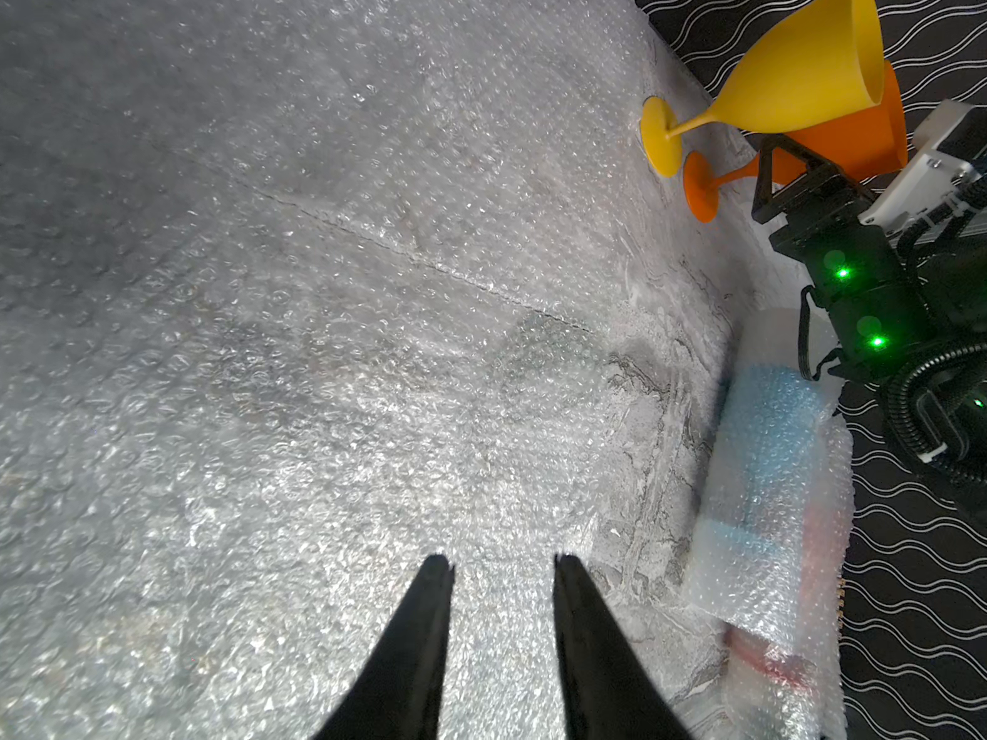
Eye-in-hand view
[INFO] jaw alignment to the bubble wrap at column 329, row 308: left: 3.7 inches, up: 0.2 inches
[INFO] fingertip approach distance the bubble wrap at column 329, row 308: 5.7 inches
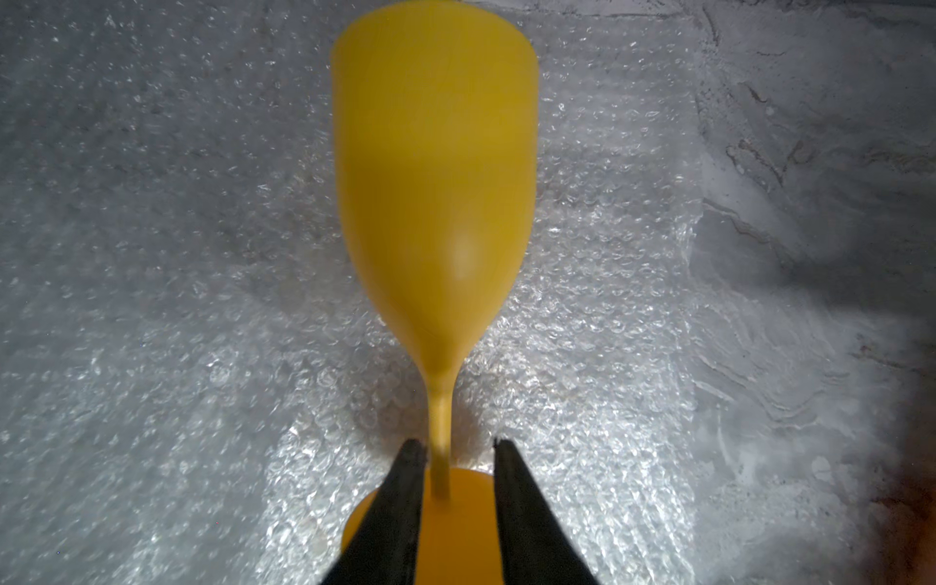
[INFO] fingertip approach distance the bubble wrap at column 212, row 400: 2.1 inches
